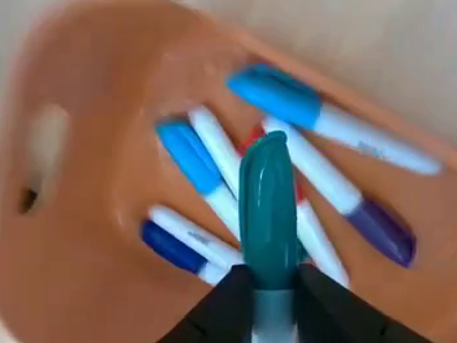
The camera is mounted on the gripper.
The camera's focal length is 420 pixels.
**In the wrist cam view, is the light-blue-capped marker near <185, 148> up or down from where the gripper points, and by how much?**
1.7 centimetres up in the wrist view.

**Tell me the along-axis distance from the gripper's tips to the light-blue-capped marker near <185, 148>.**
8.9 centimetres from the fingertips.

**How much lateral travel brings the tool tip in line with the light-blue-capped marker near <185, 148>?**
Something like 2.6 centimetres left.

